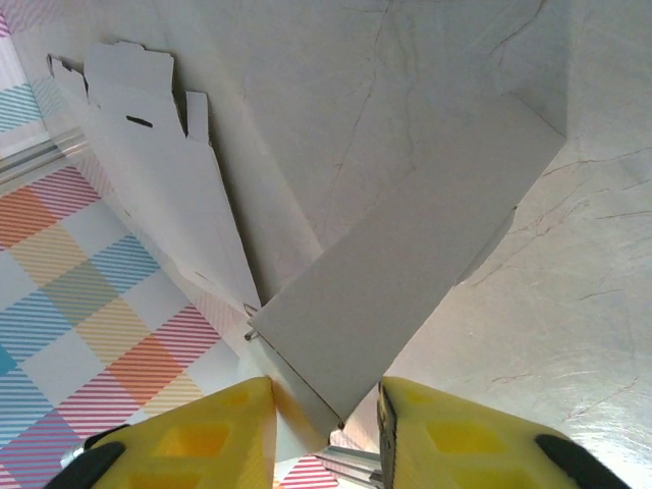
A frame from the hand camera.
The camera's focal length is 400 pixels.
true distance the surface at column 310, row 48 to the box seen at column 408, row 256	14.1 centimetres
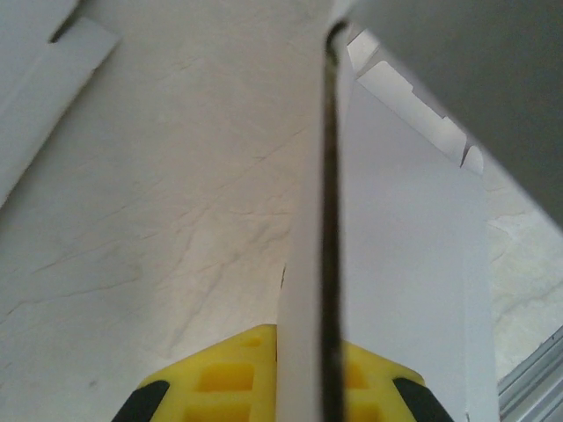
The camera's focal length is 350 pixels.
true distance the surface at column 186, row 314 to the box seen at column 405, row 280	16.0 centimetres
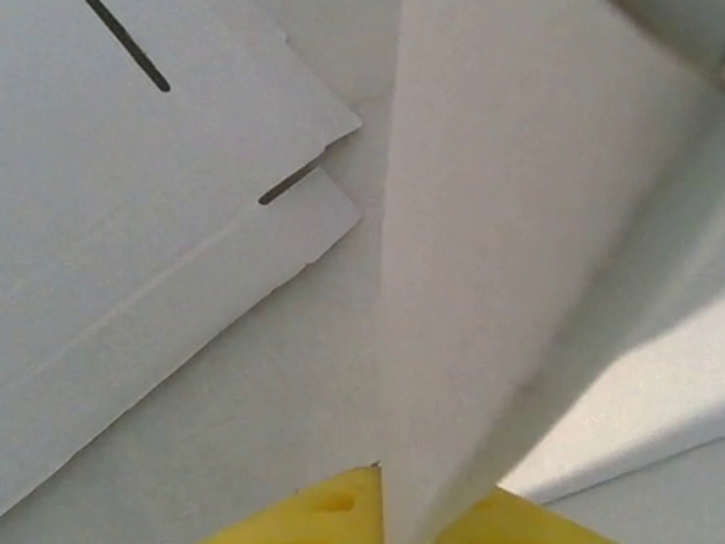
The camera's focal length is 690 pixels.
true distance the surface at column 0, row 136 to the surface at column 292, row 190	8.6 centimetres
